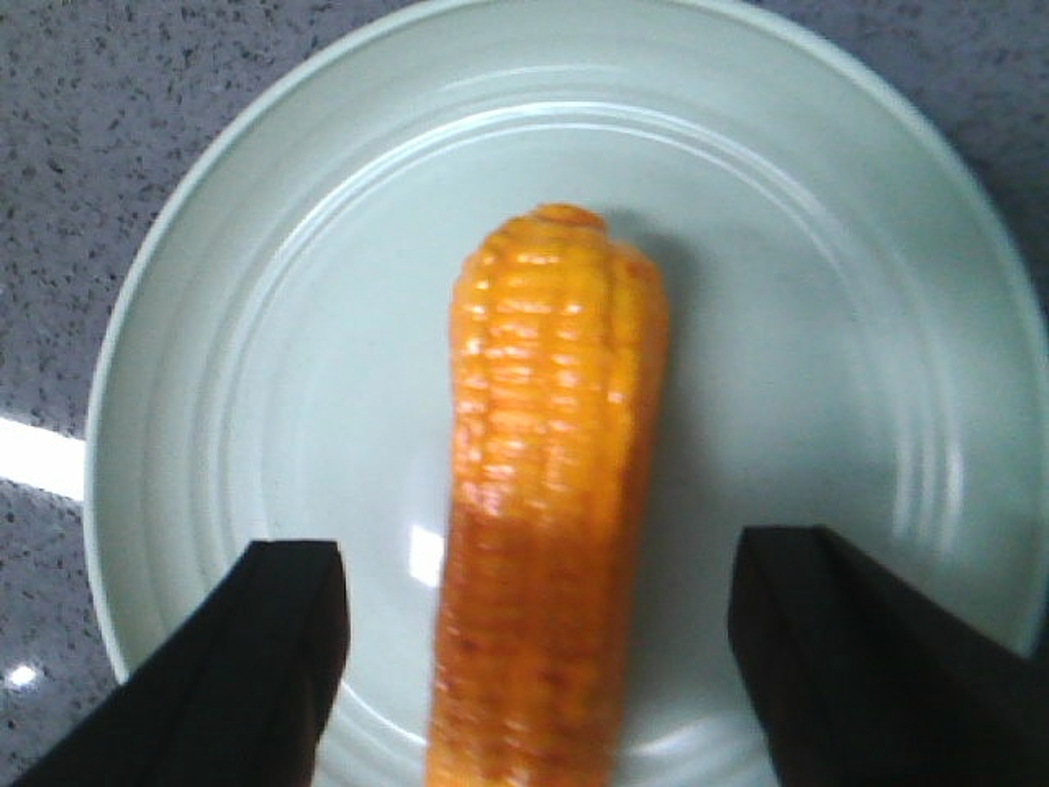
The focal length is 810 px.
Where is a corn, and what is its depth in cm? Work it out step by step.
Pixel: (559, 307)
Edges: (452, 493), (642, 503)
Size in pixels = √((642 - 452)² + (503 - 493)²) = 190 px
Physical size ≈ 3.5 cm
Distance from the camera = focal length · physical size / size in pixels = 810 · 3.5 / 190 = 14.9 cm
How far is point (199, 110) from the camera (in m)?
0.22
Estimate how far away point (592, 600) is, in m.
0.14
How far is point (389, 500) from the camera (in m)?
0.19
